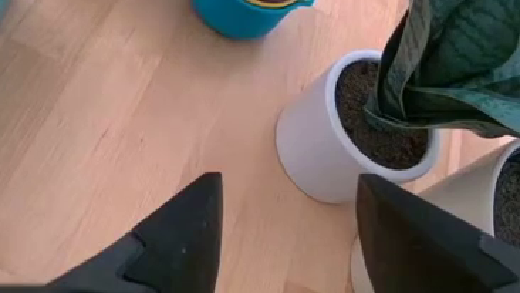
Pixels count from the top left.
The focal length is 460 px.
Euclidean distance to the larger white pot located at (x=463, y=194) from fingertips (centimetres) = 18
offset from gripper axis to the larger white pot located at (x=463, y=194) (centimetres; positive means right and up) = 11, -7
